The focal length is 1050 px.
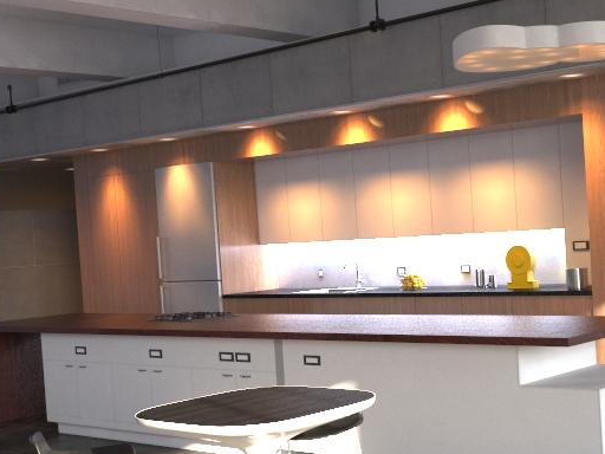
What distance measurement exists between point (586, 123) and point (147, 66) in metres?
5.87

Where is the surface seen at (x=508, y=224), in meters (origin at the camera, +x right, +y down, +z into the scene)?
(1.83, -0.03, 9.20)

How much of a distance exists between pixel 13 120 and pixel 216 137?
3.11 metres

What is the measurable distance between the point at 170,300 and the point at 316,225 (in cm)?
194

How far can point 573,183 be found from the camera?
870cm

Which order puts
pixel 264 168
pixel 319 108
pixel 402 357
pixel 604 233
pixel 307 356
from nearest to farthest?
1. pixel 402 357
2. pixel 307 356
3. pixel 604 233
4. pixel 319 108
5. pixel 264 168

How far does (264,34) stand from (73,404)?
3687mm

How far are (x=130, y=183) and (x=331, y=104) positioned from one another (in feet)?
12.3

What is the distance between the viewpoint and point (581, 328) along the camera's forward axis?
6069mm

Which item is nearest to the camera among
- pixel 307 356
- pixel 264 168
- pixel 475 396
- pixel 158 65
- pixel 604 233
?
pixel 475 396

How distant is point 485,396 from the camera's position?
619 centimetres

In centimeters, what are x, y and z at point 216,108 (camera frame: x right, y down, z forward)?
(-81, -114, 1038)

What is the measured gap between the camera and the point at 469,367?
20.6 feet

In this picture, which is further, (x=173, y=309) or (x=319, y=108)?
(x=173, y=309)

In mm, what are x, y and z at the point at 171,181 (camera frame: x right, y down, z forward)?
(-1379, -484, 11627)

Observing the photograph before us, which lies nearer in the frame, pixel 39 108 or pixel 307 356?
pixel 307 356

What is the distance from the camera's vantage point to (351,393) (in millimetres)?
4379

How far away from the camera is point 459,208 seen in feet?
31.5

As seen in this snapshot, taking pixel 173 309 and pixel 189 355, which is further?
pixel 173 309

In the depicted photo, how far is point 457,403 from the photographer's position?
6.34 metres

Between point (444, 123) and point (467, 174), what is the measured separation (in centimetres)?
71

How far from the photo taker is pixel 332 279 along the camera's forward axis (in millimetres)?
11137

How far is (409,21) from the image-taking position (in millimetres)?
8599
